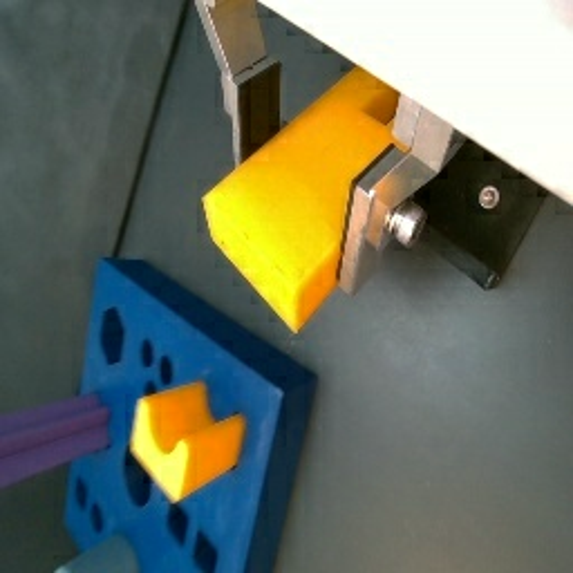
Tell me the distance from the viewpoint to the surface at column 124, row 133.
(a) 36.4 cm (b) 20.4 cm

(a)

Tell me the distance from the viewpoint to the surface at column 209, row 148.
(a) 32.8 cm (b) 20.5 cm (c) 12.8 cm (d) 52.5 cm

(a)

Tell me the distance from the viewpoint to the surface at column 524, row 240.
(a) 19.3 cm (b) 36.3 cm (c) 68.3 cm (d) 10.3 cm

(a)

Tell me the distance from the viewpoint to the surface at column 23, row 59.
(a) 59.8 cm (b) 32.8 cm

(b)

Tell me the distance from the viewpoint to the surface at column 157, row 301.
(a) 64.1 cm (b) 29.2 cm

(b)

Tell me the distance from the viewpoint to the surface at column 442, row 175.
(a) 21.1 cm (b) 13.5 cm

(a)

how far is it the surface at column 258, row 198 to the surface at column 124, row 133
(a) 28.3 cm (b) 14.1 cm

(a)

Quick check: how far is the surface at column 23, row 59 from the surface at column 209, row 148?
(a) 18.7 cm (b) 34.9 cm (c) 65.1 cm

(a)

